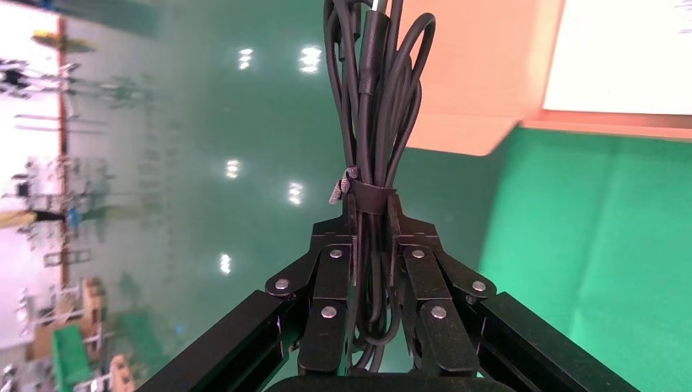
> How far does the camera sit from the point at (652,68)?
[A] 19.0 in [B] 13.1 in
[B]
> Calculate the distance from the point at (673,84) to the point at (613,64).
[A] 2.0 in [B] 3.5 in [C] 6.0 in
[A]
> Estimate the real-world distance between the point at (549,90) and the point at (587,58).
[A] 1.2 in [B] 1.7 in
[B]
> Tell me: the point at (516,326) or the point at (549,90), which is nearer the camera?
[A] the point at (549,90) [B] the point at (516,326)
[B]
